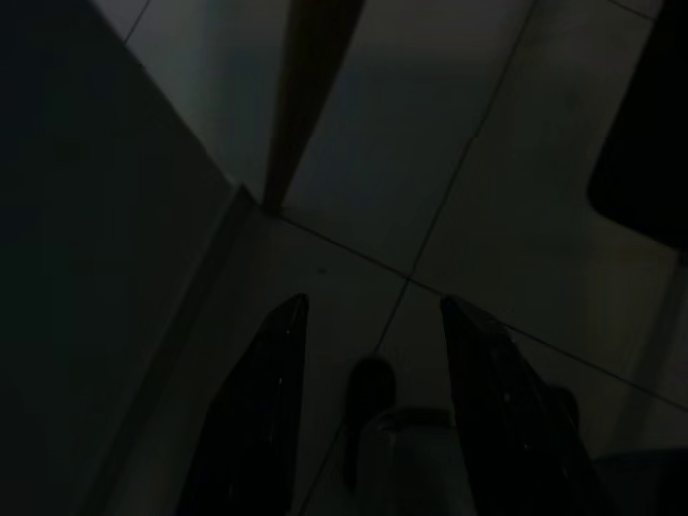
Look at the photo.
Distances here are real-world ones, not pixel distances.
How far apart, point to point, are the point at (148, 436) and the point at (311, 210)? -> 408 mm
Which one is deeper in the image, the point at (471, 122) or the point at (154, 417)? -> the point at (471, 122)
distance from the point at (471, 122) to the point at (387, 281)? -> 305 mm
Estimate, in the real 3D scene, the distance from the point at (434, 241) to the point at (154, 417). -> 494 mm
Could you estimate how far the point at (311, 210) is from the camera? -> 689 mm
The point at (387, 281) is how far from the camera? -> 683 mm
